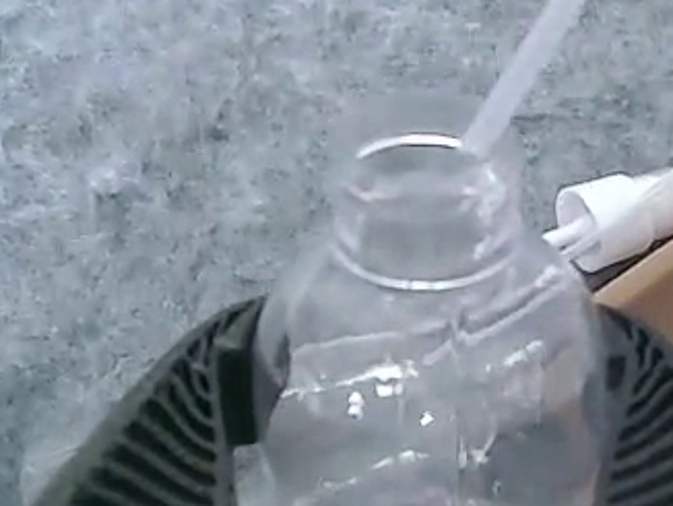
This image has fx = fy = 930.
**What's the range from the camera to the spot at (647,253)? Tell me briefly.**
9.7 inches, roughly.

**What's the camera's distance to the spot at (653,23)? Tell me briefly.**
Roughly 10.7 inches from the viewpoint.

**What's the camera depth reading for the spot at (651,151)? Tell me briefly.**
Around 10.2 inches.

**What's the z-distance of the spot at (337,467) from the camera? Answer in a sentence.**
I'd say 5.0 inches.

